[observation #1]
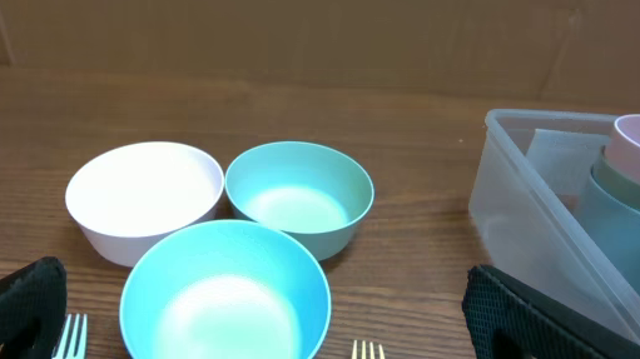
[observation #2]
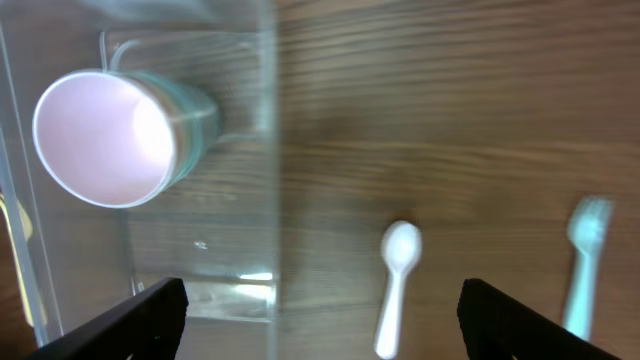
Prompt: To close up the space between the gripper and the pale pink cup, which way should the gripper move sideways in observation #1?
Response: right

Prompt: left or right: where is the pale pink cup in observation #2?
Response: left

